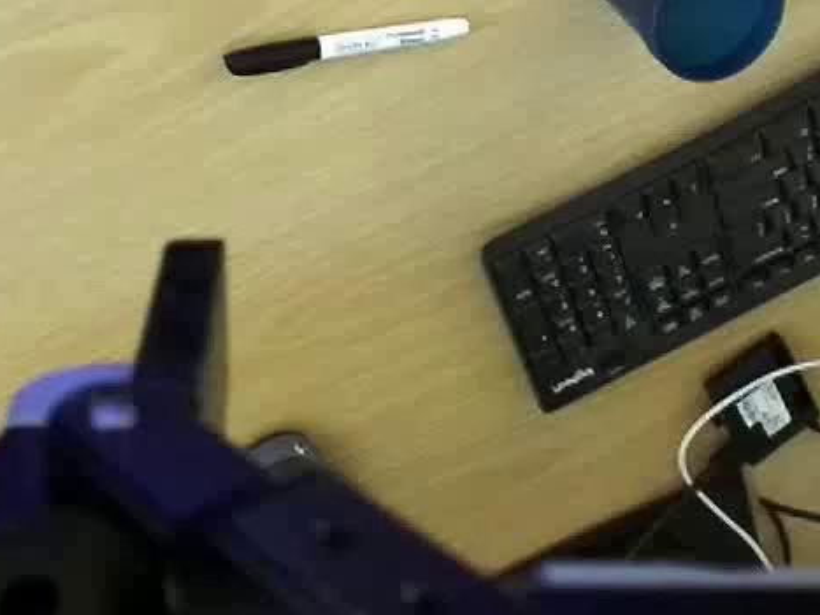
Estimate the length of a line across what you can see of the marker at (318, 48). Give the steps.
Physical size ≈ 13.8 cm
Endpoints: (226, 65), (468, 23)
Apparent size = √((468 - 226)² + (65 - 23)²) = 246 px
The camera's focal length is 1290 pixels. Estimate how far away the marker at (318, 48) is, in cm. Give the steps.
Depth = focal length · physical size / apparent size = 1290 · 13.8 / 246 = 72.4 cm
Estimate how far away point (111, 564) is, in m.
0.11
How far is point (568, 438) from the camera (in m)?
0.89
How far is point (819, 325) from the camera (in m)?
0.91
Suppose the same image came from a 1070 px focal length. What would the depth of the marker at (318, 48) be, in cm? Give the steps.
Depth = focal length · physical size / apparent size = 1070 · 13.8 / 246 = 60.0 cm
